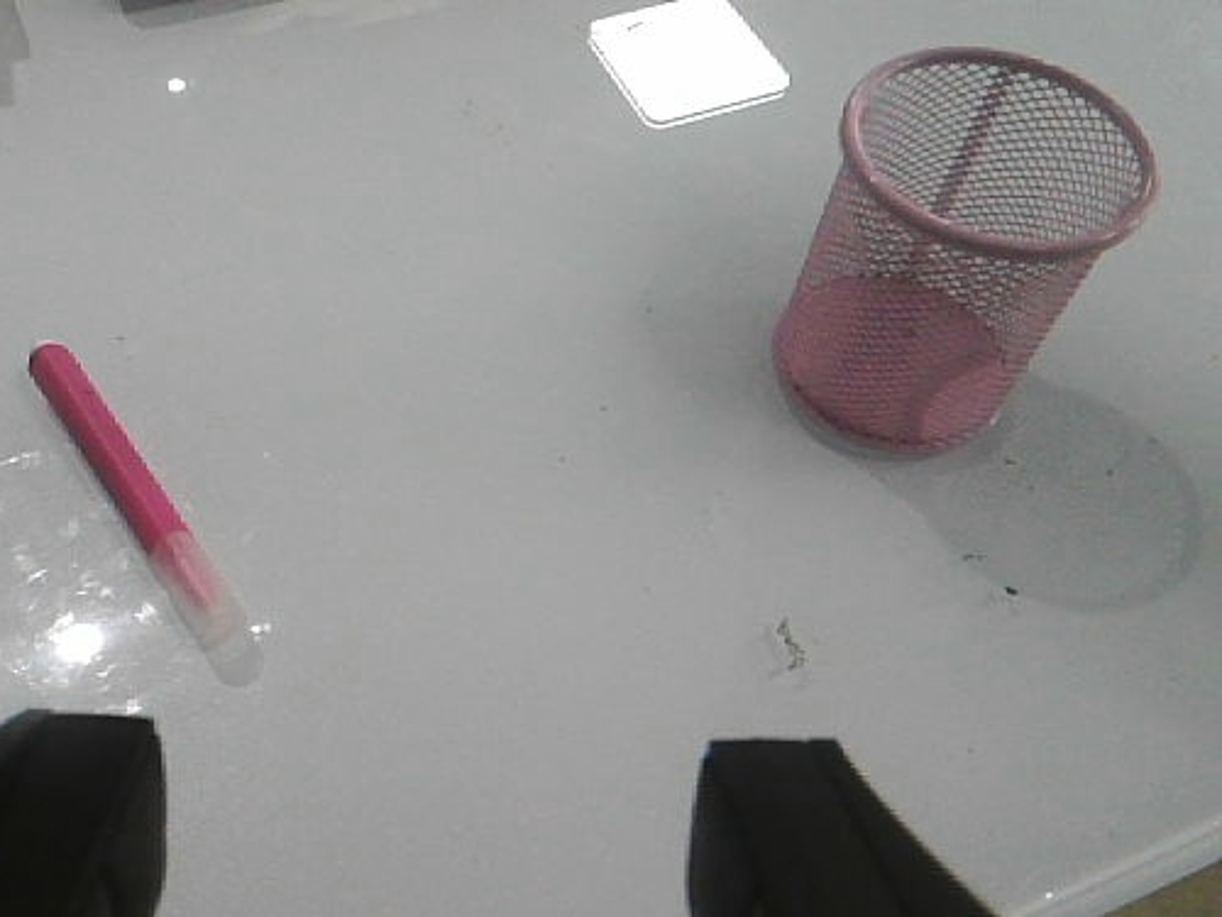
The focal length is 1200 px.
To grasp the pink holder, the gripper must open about 80 millimeters.
